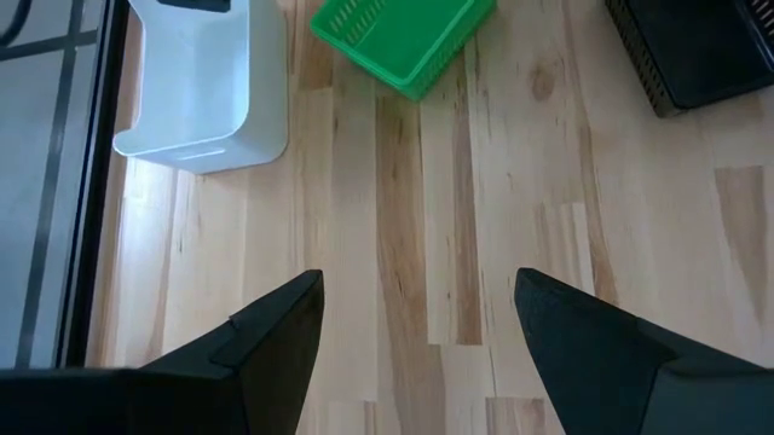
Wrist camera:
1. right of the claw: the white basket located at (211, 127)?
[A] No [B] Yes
A
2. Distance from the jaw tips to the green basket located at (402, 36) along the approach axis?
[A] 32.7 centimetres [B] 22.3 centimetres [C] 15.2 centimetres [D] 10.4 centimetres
A
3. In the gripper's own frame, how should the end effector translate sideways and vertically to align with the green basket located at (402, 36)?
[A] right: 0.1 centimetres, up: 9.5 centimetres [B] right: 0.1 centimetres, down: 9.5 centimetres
A
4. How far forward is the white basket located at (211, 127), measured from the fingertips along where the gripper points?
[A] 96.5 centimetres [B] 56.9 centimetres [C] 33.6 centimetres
C
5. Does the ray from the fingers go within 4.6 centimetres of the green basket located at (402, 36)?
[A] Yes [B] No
B
